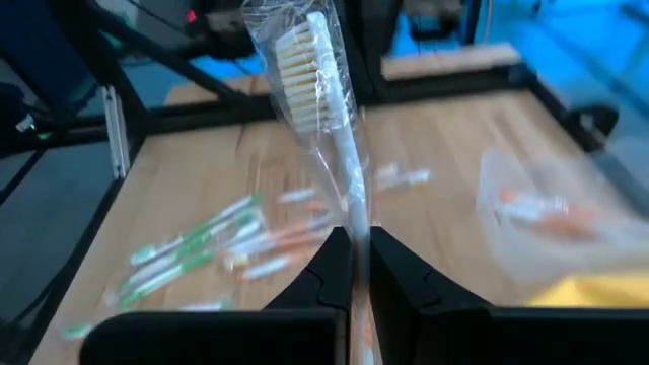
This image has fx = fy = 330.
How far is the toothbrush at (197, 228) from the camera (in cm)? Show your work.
Real span: about 18.5 cm
Endpoints: (130, 262), (258, 198)
Span in the image = sqrt((258 - 130)^2 + (262 - 198)^2) = 143 px
Distance from the camera = focal length * real span / span in the image = 330 * 18.5 / 143 = 42.7 cm
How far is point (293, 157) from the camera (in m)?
0.544
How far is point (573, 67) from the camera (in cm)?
236.8
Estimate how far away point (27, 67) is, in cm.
226.9
